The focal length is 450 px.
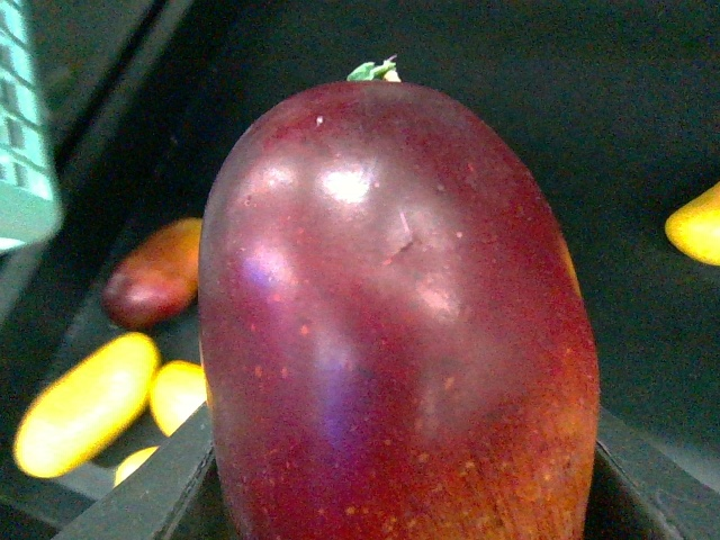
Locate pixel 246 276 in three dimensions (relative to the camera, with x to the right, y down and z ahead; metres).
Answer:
(-0.016, 0.000, 0.062)

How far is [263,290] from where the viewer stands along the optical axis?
0.06 metres

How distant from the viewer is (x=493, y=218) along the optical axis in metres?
0.06

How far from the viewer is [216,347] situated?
0.213 feet

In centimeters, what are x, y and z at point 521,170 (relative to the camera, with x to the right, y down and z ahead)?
(2.6, -1.7, 7.1)

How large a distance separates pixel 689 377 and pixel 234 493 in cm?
39.4

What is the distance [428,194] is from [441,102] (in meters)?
0.02

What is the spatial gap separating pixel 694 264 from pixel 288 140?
1.401 ft

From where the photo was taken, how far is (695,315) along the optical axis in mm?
360

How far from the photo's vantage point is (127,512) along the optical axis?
0.06 meters

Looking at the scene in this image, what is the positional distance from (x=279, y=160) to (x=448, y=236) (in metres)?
0.03

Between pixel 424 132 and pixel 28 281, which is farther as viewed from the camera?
pixel 28 281

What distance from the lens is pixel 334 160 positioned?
62 millimetres

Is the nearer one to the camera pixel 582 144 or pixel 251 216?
pixel 251 216

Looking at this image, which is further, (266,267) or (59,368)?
(59,368)

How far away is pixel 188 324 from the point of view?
0.41 metres

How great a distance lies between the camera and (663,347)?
0.35 m

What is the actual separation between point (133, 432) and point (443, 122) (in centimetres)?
40.3

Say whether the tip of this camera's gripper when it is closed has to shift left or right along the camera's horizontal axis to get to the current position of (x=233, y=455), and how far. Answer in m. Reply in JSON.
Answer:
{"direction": "left", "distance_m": 0.026}

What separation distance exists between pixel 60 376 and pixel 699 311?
0.55 meters

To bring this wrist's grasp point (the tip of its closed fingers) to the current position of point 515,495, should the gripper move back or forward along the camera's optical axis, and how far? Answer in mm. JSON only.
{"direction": "back", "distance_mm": 42}

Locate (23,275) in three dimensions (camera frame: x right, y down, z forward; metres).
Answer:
(-0.274, 0.000, 0.360)

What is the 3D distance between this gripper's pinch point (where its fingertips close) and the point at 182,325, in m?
0.35

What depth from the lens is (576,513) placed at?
0.205 feet

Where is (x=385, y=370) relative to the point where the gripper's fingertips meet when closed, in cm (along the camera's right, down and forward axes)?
(-0.5, -1.1, -4.4)
